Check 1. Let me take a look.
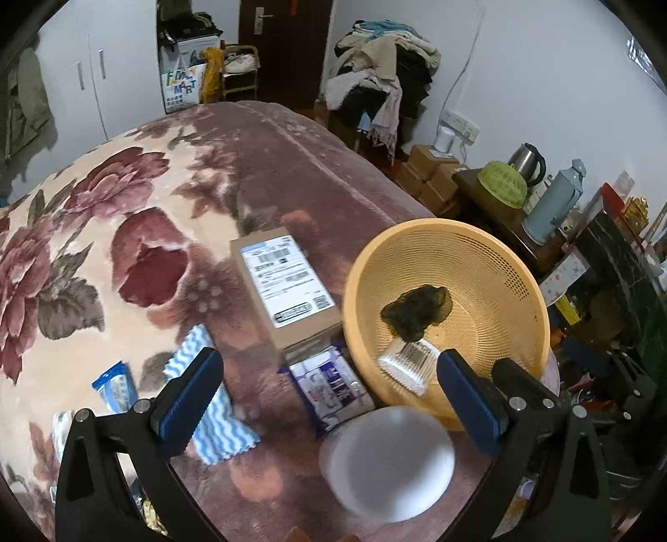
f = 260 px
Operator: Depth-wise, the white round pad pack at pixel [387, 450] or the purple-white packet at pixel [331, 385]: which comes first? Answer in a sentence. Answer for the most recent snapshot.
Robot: Comparing the white round pad pack at pixel [387, 450] with the purple-white packet at pixel [331, 385], the nearer to the camera is the white round pad pack.
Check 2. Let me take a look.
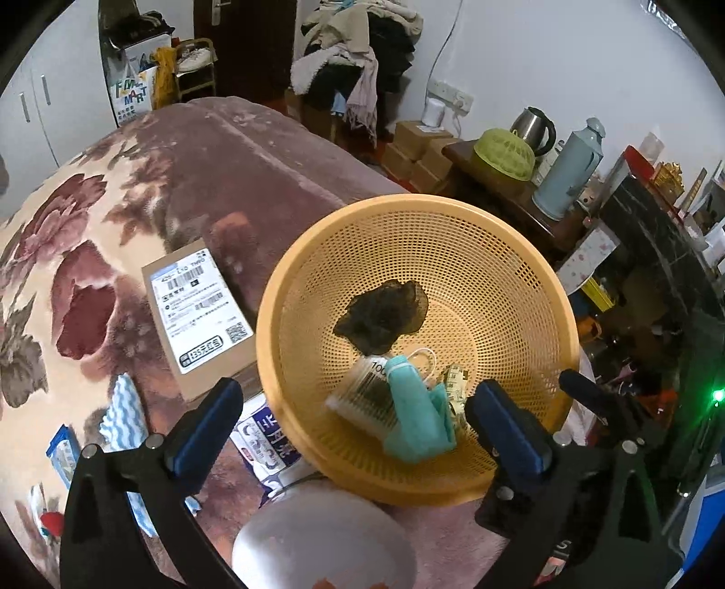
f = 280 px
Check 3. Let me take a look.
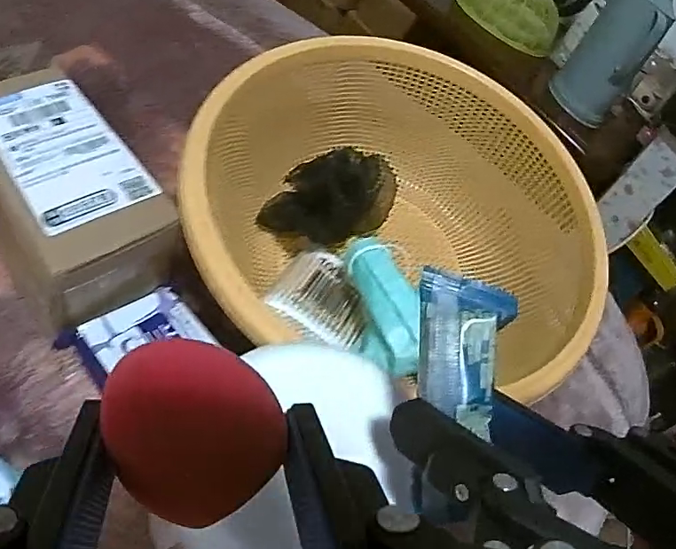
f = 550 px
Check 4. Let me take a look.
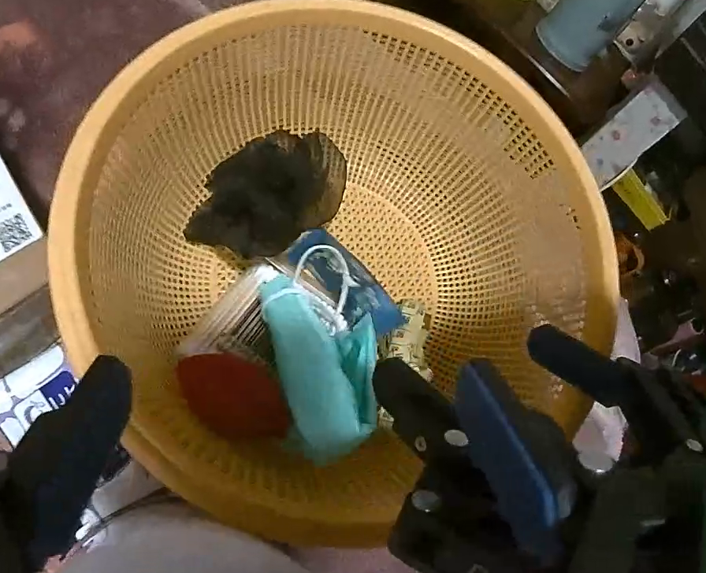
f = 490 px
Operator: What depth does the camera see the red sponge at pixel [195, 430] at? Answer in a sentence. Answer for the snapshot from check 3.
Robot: Relative to the camera, the red sponge at pixel [195, 430] sits at a depth of 10 centimetres.
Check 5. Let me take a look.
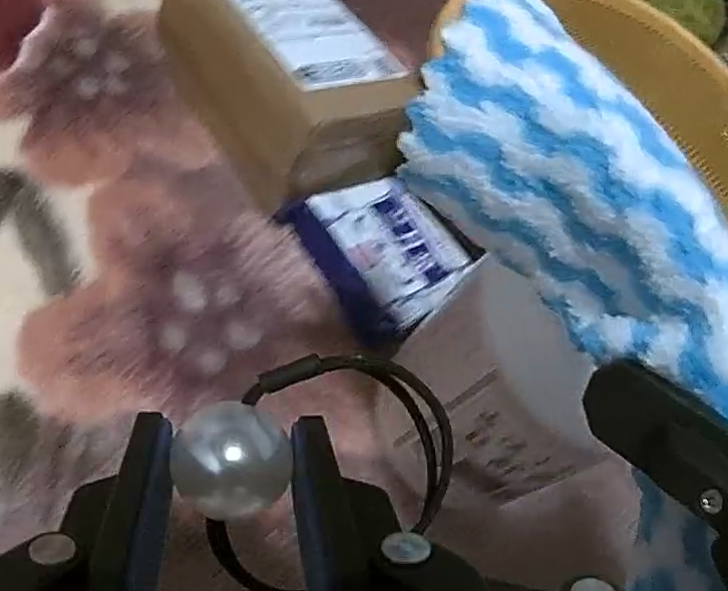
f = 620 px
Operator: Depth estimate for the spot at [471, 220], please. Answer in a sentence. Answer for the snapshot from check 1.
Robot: From the lens, the spot at [471, 220] is about 110 centimetres away.
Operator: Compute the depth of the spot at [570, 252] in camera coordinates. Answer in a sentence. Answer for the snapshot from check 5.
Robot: Looking through the camera, the spot at [570, 252] is about 13 centimetres away.
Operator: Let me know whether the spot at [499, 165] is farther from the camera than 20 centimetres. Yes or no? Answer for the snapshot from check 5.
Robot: no
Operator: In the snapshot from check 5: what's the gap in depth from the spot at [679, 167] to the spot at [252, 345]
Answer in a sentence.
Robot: Along the optical axis, the spot at [252, 345] lies beyond the spot at [679, 167] by 18 centimetres.
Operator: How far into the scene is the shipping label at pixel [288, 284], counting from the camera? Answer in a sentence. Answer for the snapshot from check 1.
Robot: The range from the camera to the shipping label at pixel [288, 284] is 31 centimetres.
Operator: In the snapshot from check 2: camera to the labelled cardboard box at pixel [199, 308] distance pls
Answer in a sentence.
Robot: The z-distance from the camera to the labelled cardboard box at pixel [199, 308] is 23 centimetres.
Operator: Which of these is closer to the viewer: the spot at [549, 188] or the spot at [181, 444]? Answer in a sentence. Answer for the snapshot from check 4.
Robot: Comparing the spot at [549, 188] and the spot at [181, 444], the smaller distance from the camera belongs to the spot at [181, 444].
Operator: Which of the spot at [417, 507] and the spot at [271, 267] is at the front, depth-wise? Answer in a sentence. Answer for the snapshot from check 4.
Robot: Checking the spot at [417, 507] against the spot at [271, 267], the one with less depth is the spot at [417, 507].
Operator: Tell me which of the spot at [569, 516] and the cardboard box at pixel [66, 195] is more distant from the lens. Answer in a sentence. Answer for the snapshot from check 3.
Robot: Measured from the camera, the farther of the spot at [569, 516] and the cardboard box at pixel [66, 195] is the spot at [569, 516].
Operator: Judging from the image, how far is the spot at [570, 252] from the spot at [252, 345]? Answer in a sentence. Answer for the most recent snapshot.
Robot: The vector from the spot at [570, 252] to the spot at [252, 345] has a length of 19 centimetres.
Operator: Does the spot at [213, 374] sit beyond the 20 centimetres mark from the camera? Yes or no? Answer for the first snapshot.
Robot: no
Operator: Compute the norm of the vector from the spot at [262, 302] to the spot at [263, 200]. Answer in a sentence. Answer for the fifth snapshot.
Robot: The 3D distance between the spot at [262, 302] and the spot at [263, 200] comes to 7 centimetres.
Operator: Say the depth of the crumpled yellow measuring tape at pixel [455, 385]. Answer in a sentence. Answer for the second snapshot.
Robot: The distance between the lens and the crumpled yellow measuring tape at pixel [455, 385] is 26 centimetres.
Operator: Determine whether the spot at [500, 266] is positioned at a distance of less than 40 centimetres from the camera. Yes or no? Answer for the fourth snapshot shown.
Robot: yes
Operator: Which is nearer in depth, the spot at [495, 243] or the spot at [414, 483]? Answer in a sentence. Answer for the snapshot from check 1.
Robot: Of the spot at [495, 243] and the spot at [414, 483], the shallower in depth is the spot at [414, 483].
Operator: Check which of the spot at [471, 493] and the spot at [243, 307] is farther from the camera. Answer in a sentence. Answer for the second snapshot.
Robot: For the spot at [471, 493] versus the spot at [243, 307], the deeper object is the spot at [243, 307].
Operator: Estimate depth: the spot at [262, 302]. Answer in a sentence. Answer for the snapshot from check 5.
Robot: Along the camera's viewing axis, the spot at [262, 302] is 31 centimetres out.
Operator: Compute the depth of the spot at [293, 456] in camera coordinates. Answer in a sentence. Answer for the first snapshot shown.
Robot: The photo places the spot at [293, 456] at a depth of 25 centimetres.
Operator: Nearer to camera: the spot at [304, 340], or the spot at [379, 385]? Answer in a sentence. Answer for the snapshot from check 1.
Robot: Weighing the spot at [304, 340] against the spot at [379, 385] for camera distance, the nearer is the spot at [379, 385].
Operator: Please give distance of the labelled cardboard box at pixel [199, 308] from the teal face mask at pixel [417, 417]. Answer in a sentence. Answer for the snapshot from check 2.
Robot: The distance of the labelled cardboard box at pixel [199, 308] from the teal face mask at pixel [417, 417] is about 21 centimetres.
